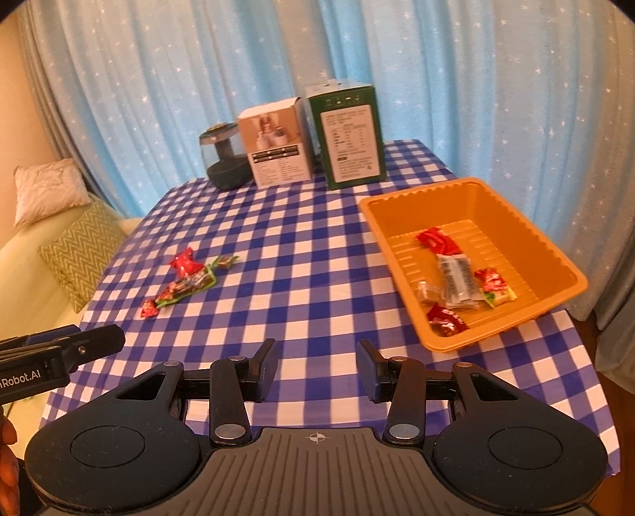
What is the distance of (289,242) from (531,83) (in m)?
0.791

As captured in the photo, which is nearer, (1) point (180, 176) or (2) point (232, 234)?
(2) point (232, 234)

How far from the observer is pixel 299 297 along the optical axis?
1.324ft

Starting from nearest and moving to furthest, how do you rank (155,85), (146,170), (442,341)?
1. (442,341)
2. (155,85)
3. (146,170)

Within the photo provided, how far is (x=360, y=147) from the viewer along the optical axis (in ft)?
1.769

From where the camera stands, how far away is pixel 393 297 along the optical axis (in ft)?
1.206

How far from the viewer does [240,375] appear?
91 millimetres

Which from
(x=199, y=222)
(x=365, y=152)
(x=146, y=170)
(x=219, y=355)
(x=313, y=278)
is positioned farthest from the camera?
(x=146, y=170)

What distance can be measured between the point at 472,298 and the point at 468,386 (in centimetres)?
27.7

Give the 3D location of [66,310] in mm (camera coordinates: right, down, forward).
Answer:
(-1193, 170, 1042)

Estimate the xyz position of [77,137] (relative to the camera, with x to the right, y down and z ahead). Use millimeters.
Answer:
(-1203, -694, 1013)

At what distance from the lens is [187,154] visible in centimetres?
104.5

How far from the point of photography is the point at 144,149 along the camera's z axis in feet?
3.516

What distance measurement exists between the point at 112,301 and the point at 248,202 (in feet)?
1.202

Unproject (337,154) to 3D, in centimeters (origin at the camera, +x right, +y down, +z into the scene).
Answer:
(4.1, -23.4, 55.0)

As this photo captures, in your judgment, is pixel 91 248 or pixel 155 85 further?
pixel 91 248

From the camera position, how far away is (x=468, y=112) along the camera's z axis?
683 millimetres

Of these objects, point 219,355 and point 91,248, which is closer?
point 219,355

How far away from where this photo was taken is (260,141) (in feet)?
2.007

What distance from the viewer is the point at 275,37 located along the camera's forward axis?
705 mm

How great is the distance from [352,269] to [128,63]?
1.163 metres

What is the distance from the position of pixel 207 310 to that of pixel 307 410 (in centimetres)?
22.2

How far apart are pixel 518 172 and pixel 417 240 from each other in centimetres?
61.6
